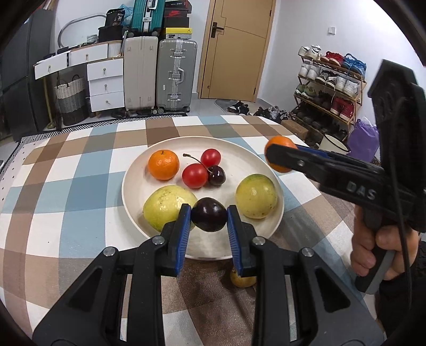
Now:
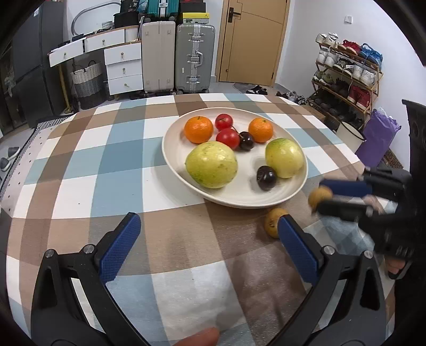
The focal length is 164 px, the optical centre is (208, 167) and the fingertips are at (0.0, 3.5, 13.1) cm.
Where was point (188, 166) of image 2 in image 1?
[145, 215]
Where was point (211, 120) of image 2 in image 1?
[177, 153]
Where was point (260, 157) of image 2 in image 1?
[231, 194]
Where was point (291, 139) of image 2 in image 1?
[265, 172]
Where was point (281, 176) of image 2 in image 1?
[253, 217]
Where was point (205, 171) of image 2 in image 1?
[163, 222]
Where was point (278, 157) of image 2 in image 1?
[248, 198]
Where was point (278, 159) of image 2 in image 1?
[249, 200]
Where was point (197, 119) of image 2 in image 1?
[161, 154]
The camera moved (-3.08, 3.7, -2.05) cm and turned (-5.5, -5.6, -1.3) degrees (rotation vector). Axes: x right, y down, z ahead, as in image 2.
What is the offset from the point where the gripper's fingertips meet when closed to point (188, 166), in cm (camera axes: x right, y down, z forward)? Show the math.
Same point in image 1: (145, 215)
Lens distortion: too large to triangulate
Estimated depth: about 20.6 cm
Right of the camera = (x - centre x) * depth / focal length = (188 - 208) * 20.6 / 164 = -2.5 cm
Down from the camera = (y - centre y) * depth / focal length = (166 - 167) * 20.6 / 164 = -0.1 cm
Offset = (right, down, depth) - fingertips = (-2.5, -0.1, 20.6) - (0.0, 3.5, 13.1) = (-2.5, -3.6, 7.5) cm
Between the fingers? no
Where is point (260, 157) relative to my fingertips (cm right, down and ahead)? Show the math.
Same point in image 1: (231, 194)
Lens distortion: small
Without the rotation = (231, 194) rotated by (5.5, 5.6, 1.3) degrees = (247, 179)
Disparity in y = 179 - 157 = 22 px
Pixels from centre = 179 - 167 = 12 px
Depth = (focal length * move down - pixels from centre * move ahead) / disparity = (164 * 3.7 - 12 * (-2.05)) / 22 = (606.8 - (-24.6)) / 22 = 631.4 / 22 = 28.7 cm
Right of the camera: about 9.4 cm
Down from the camera: about -1.8 cm
Offset = (right, down, depth) - fingertips = (9.4, -1.8, 28.7) - (0.0, 3.5, 13.1) = (9.4, -5.3, 15.6) cm
Between the fingers? no
